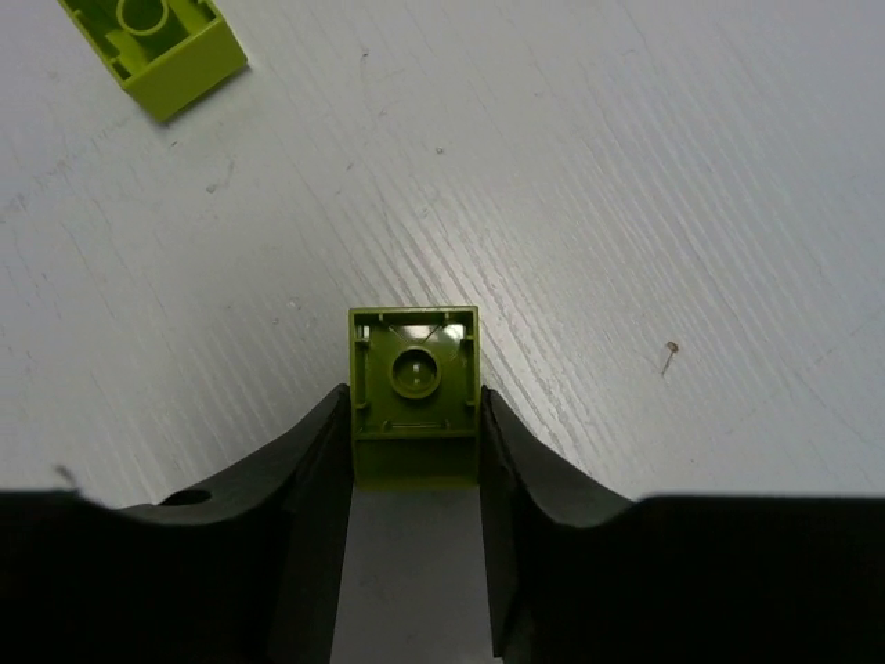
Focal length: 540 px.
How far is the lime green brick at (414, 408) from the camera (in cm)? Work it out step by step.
Real span ≈ 4.4 cm
Endpoints: (414, 309), (414, 487)
Span in the image = 487 - 309 = 178 px
Distance from the camera = focal length · real span / span in the image = 540 · 4.4 / 178 = 13.3 cm
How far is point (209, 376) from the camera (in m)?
0.15
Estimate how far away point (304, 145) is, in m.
0.16
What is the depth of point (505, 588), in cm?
8.7
